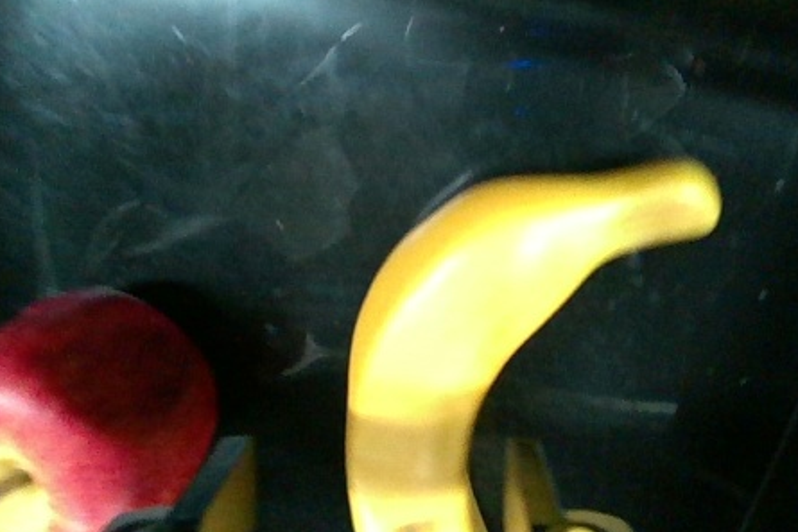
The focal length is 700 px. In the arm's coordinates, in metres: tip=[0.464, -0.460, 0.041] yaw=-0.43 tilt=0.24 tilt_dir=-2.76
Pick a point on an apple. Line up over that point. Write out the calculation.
Apple: at (70, 421)
Where the gripper would land: (382, 484)
Error right in the picture: about -0.066 m
Error up in the picture: about 0.024 m
Picture right, in the arm's axes = (cos(yaw), sin(yaw)) = (cos(-0.43), sin(-0.43)) = (0.909, -0.417)
Picture up, in the arm's axes = (-sin(yaw), cos(yaw)) = (0.417, 0.909)
Move = error right * picture right + error up * picture up = -0.066 * (0.909, -0.417) + 0.024 * (0.417, 0.909) = (-0.050, 0.049) m
Target = tip + move = (0.464, -0.460) + (-0.050, 0.049) = (0.414, -0.411) m
Length of the move = sqrt((-0.050)^2 + 0.049^2) = 0.070 m
Lined up before the move (within 0.02 m)? 0.070 >= 0.02, so no
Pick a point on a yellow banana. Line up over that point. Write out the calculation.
Yellow banana: at (501, 257)
Where the gripper would land: (382, 484)
Error right in the picture: about 0.028 m
Error up in the picture: about 0.058 m
Picture right, in the arm's axes = (cos(yaw), sin(yaw)) = (cos(-0.43), sin(-0.43)) = (0.909, -0.417)
Picture up, in the arm's axes = (-sin(yaw), cos(yaw)) = (0.417, 0.909)
Move = error right * picture right + error up * picture up = 0.028 * (0.909, -0.417) + 0.058 * (0.417, 0.909) = (0.050, 0.041) m
Target = tip + move = (0.464, -0.460) + (0.050, 0.041) = (0.514, -0.419) m
Length of the move = sqrt(0.050^2 + 0.041^2) = 0.065 m
Lined up before the move (within 0.02 m)? 0.065 >= 0.02, so no
